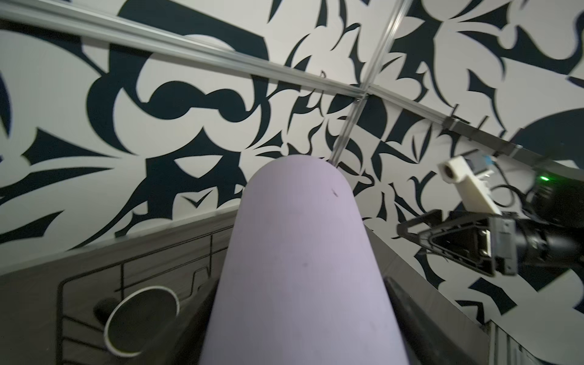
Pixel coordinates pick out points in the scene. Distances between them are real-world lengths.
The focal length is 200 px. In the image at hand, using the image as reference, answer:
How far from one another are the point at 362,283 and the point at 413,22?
897mm

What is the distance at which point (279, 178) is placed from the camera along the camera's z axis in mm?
110

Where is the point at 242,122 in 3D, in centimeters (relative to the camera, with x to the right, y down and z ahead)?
(-15.7, -13.5, 56.0)

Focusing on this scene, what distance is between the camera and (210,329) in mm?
68

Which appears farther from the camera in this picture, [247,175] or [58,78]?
[247,175]

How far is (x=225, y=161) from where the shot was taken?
58.7 cm

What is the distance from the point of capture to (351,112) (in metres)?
0.872

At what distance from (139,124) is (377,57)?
0.783m

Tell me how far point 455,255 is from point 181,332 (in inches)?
11.70

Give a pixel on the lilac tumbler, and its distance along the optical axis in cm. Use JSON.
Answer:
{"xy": [297, 253], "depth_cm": 7.3}

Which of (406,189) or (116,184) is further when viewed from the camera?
(406,189)

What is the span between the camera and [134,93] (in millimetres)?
377

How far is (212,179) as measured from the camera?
58.9 cm

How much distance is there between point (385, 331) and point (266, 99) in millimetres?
577

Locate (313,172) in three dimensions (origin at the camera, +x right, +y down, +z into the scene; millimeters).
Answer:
(8, -1, 116)

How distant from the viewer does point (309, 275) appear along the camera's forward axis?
68 millimetres

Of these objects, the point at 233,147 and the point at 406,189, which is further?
the point at 406,189

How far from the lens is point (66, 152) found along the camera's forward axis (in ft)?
1.170
